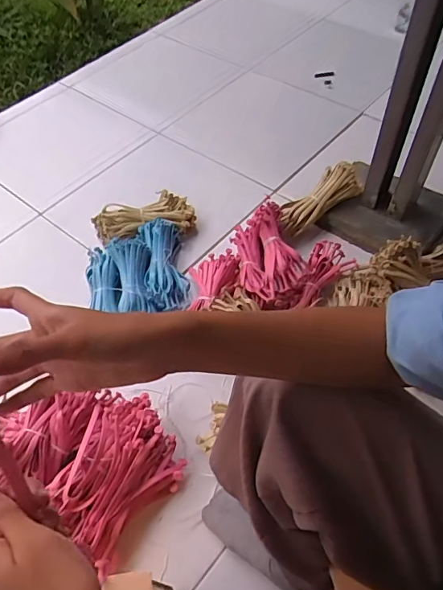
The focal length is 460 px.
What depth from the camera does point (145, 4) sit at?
2160 mm

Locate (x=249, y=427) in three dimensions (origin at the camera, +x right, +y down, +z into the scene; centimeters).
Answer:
(2.6, 12.3, 43.0)

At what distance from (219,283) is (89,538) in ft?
1.521

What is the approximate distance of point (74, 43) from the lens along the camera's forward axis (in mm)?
1856

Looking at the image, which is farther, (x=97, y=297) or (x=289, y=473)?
(x=97, y=297)

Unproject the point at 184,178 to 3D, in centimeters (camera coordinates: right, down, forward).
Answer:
(-10.4, -32.8, 129.3)

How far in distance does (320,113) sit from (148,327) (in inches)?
48.10

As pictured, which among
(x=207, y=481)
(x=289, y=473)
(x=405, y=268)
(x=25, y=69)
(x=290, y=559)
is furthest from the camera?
(x=25, y=69)

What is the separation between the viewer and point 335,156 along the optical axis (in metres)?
1.159

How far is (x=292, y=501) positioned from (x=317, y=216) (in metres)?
0.666

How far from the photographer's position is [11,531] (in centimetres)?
25.0

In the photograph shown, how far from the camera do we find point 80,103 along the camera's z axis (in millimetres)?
1320

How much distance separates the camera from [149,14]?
2132 mm

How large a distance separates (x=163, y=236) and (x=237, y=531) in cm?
55.4

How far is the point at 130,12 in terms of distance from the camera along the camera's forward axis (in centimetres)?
212.1

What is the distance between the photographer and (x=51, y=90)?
135.6 centimetres

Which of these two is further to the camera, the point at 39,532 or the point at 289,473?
the point at 289,473

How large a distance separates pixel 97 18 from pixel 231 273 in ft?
5.331

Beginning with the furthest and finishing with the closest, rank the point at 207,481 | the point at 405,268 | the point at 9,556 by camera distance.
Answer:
the point at 405,268, the point at 207,481, the point at 9,556

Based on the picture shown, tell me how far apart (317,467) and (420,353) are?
0.151 m

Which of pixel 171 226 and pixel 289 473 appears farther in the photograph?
pixel 171 226

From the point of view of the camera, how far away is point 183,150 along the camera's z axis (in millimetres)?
1212

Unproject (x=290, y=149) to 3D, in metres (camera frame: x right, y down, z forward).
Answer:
(0.212, -0.445, 1.418)
